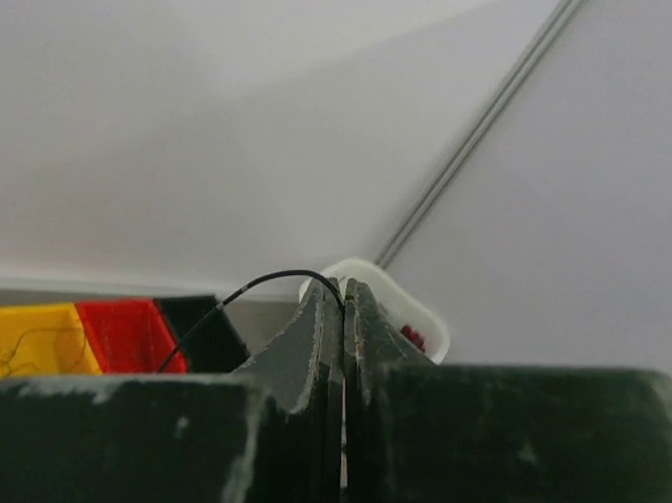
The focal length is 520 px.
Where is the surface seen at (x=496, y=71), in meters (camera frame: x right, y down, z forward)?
(0.327, -0.368, 1.030)

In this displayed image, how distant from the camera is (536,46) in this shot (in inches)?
40.22

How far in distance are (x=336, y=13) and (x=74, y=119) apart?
16.25 inches

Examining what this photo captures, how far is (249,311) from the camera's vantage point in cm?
107.9

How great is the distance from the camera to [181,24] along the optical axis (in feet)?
2.268

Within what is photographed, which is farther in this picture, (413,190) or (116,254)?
(413,190)

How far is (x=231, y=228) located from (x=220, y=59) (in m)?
0.338

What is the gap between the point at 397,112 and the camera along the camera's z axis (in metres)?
0.982

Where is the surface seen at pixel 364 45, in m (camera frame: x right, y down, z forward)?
(0.047, -0.344, 0.847)

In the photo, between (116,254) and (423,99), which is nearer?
(116,254)

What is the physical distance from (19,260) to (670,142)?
3.551 ft

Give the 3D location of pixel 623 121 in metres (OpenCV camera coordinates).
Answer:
(0.519, -0.234, 0.902)

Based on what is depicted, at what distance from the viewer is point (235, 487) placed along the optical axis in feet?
0.105

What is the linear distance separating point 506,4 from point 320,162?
17.80 inches

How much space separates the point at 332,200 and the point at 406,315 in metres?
0.323

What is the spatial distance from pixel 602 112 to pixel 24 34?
36.44 inches

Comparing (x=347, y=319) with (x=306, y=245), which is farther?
(x=306, y=245)

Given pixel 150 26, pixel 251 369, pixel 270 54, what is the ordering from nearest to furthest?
pixel 251 369 → pixel 150 26 → pixel 270 54

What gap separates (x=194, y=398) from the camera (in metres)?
0.033

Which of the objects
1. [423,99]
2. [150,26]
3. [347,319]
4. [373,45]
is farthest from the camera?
[423,99]

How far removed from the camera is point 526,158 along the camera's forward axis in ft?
3.402

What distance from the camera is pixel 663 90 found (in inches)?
33.75

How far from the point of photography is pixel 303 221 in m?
1.071
